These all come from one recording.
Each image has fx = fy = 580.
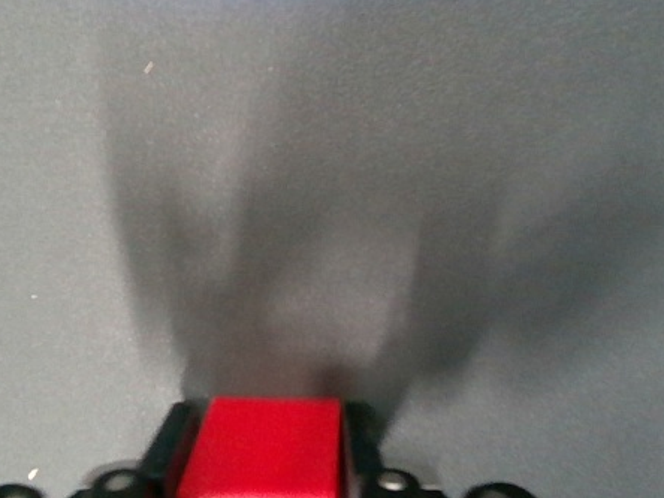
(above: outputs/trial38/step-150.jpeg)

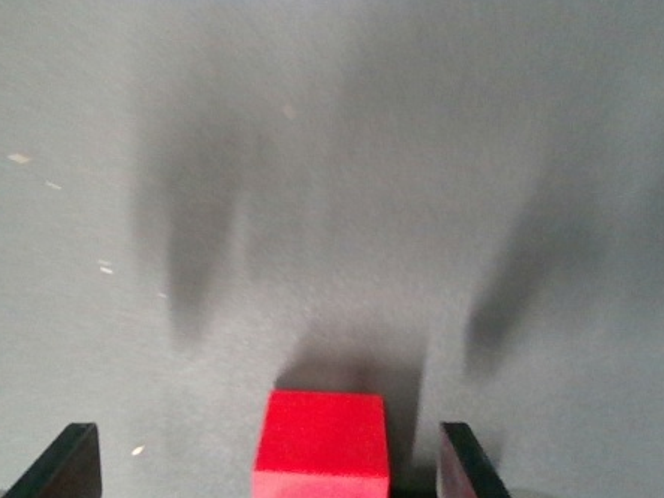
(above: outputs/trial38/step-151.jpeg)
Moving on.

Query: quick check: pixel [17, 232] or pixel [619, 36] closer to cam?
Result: Pixel [619, 36]
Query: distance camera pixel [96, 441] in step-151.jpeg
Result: 5.7 in
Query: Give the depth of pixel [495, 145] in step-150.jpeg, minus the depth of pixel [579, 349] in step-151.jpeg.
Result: -1.7 in
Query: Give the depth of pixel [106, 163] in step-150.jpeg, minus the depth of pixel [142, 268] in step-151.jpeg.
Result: -1.6 in
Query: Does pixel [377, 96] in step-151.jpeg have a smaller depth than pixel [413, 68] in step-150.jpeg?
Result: Nope
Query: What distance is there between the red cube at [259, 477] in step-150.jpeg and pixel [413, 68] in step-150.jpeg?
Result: 3.7 in
